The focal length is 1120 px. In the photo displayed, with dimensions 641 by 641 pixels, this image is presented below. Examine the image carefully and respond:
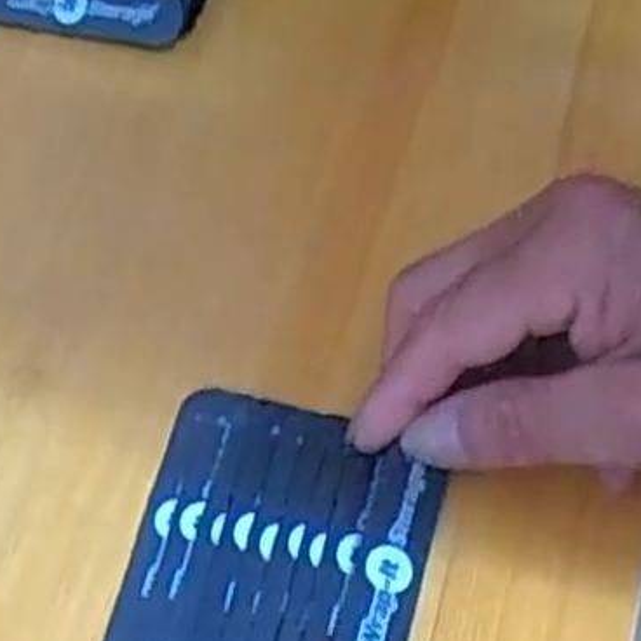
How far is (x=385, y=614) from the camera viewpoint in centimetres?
29.4

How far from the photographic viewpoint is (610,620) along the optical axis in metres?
0.303

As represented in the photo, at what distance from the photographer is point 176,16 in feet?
1.328

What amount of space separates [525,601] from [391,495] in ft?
0.151

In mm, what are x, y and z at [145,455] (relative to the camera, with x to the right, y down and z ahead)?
(-52, 40, 329)

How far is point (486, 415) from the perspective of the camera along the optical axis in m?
0.303

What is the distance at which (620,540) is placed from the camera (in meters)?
0.312

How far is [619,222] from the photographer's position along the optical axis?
0.285 meters

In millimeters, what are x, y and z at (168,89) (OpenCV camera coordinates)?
(-58, -84, 429)

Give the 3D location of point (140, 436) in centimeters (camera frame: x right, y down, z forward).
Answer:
(-5.5, 3.5, 33.5)

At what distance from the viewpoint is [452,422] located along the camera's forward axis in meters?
0.306

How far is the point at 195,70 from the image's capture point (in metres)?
0.433

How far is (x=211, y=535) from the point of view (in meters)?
0.307
